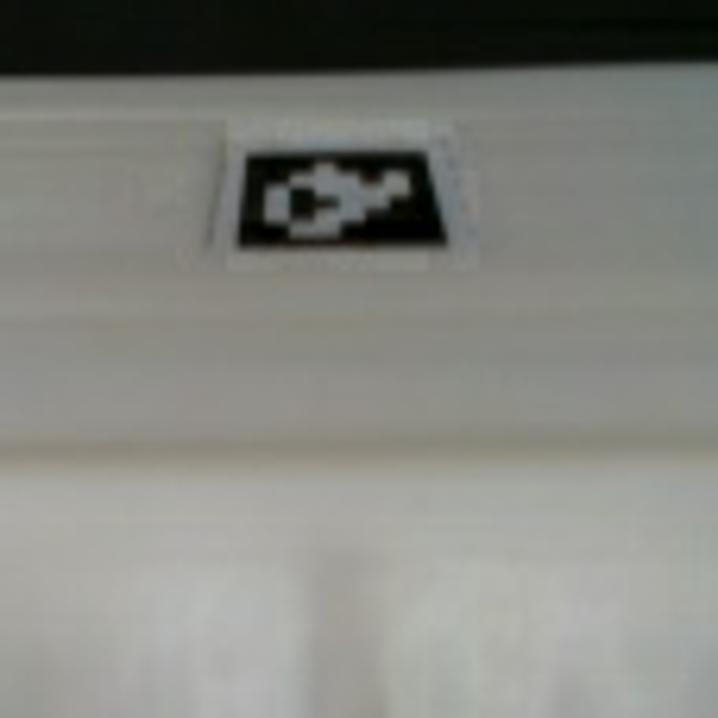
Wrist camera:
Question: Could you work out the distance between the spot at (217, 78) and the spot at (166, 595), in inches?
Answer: 2.2 in.

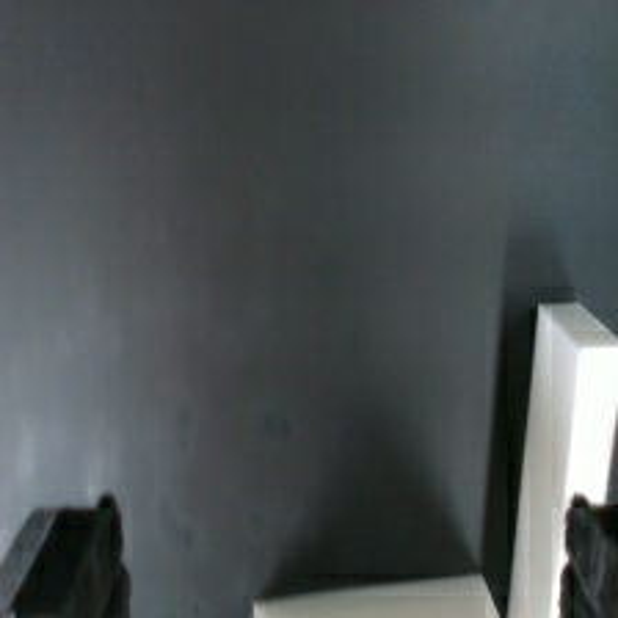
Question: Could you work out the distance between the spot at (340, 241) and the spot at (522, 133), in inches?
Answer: 3.3 in.

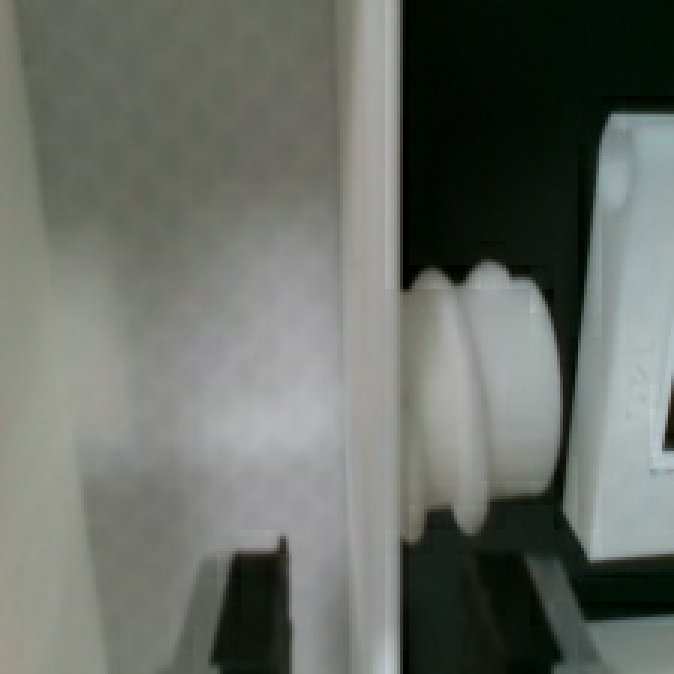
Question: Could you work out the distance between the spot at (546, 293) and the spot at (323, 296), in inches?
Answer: 2.0 in.

